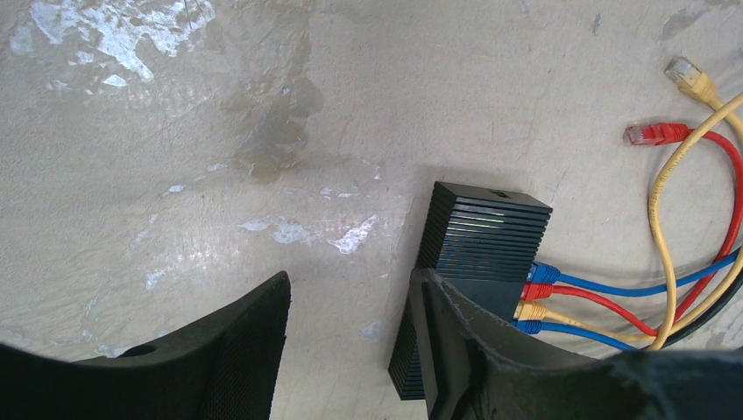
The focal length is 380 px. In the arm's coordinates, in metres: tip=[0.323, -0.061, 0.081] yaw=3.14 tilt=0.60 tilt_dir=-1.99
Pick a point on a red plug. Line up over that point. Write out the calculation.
Red plug: pixel (664, 133)
Where the gripper would land: (329, 219)
Offset right in the image ≈ 0.225 m
Offset up in the image ≈ 0.045 m
Image right, in the arm's axes = (cos(yaw), sin(yaw)) = (cos(3.14), sin(3.14)) = (-1.000, 0.002)
Image up, in the arm's axes = (-sin(yaw), cos(yaw)) = (-0.002, -1.000)
Move = offset right · image right + offset up · image up = 0.225 · (-1.000, 0.002) + 0.045 · (-0.002, -1.000) = (-0.225, -0.045) m
Target = tip + move = (0.323, -0.061) + (-0.225, -0.045) = (0.098, -0.106) m
Length of the move = √((-0.225)² + (-0.045)²) = 0.229 m
Already lined up (within 0.02 m)? 0.229 ≥ 0.02, so no
